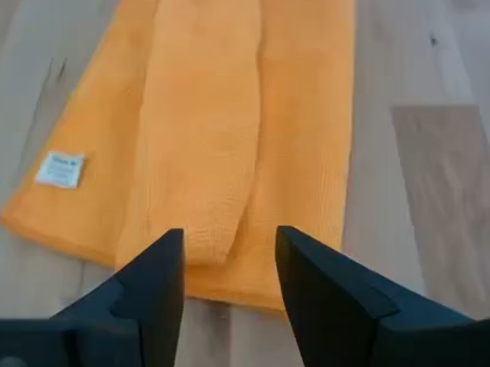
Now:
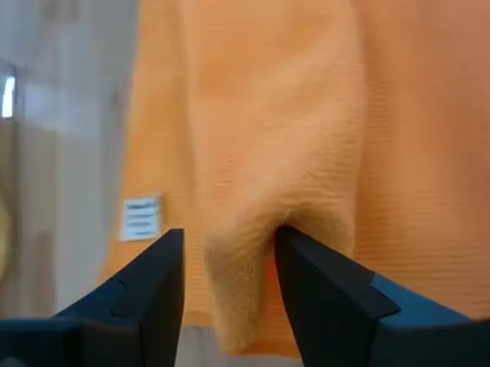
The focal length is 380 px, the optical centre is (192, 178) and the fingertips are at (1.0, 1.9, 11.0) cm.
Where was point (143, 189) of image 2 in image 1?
[71, 149]
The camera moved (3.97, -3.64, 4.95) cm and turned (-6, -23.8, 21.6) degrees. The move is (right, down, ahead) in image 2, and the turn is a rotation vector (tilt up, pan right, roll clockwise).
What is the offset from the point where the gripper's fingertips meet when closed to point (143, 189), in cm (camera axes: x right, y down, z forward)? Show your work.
Match in image 1: (71, 149)
Lens distortion: small
With the camera's turn undone = (71, 149) rotated by (6, 23.8, -21.6) degrees = (220, 127)
Shift in x = 220 - 143 = 77 px
Pixels from centre = 220 - 192 = 28 px
Depth = (focal length · move right - pixels from centre · move ahead) / shift = (380 · 3.97 - 28 · 4.95) / 77 = (1508.6 - 138.6) / 77 = 1370 / 77 = 17.8 cm
Right of the camera = (x - centre x) · depth / focal length = (143 - 192) · 17.8 / 380 = -2.3 cm
Down from the camera = (y - centre y) · depth / focal length = (189 - 178) · 17.8 / 380 = 0.5 cm
Offset = (right, down, depth) - fingertips = (-2.3, 0.5, 17.8) - (1.0, 1.9, 11.0) = (-3.3, -1.4, 6.8) cm
Between the fingers? no
